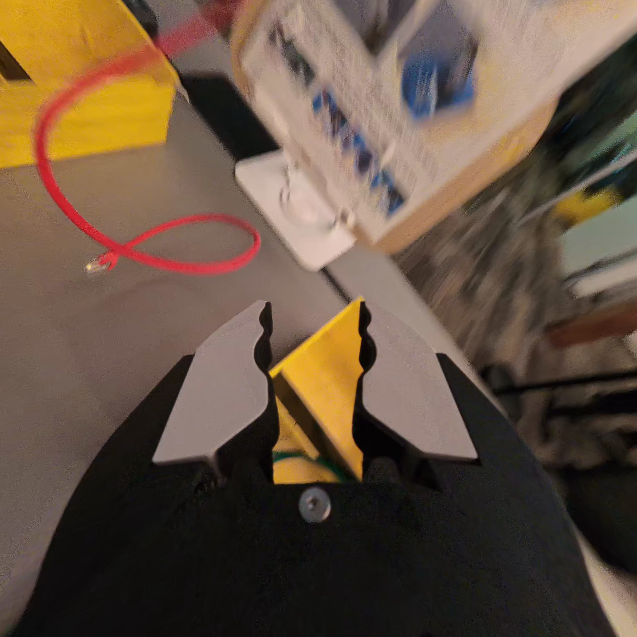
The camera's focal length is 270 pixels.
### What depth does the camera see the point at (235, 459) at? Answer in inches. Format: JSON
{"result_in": 2.6}

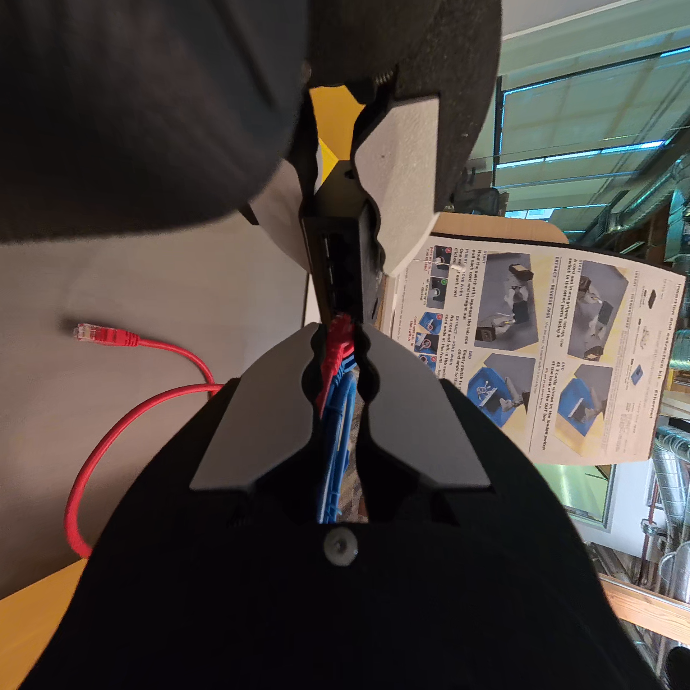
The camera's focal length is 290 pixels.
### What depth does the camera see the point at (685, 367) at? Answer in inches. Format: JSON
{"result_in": 118.6}

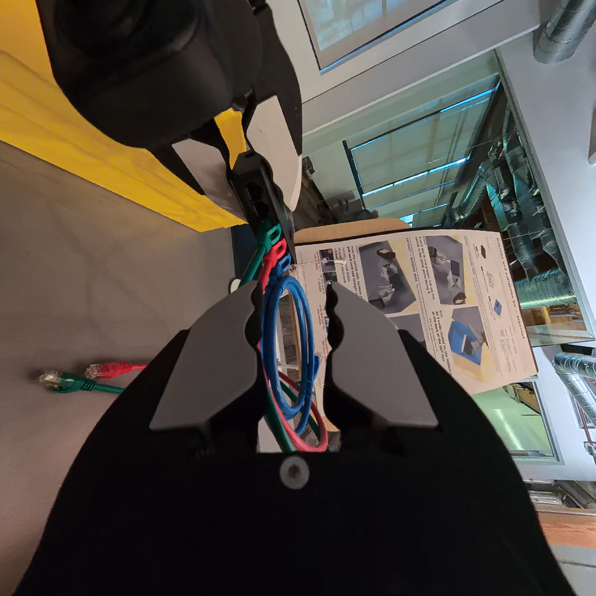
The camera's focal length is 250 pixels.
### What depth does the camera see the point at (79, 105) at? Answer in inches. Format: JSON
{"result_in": 2.6}

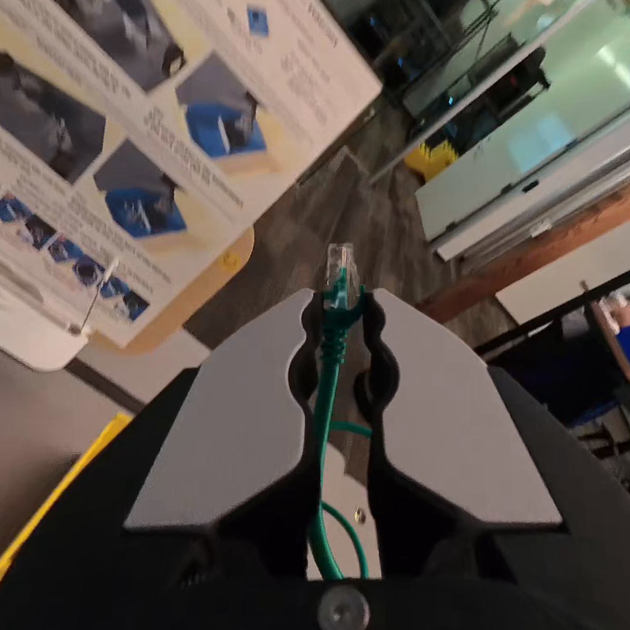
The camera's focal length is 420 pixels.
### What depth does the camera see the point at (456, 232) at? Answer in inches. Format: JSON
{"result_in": 163.5}

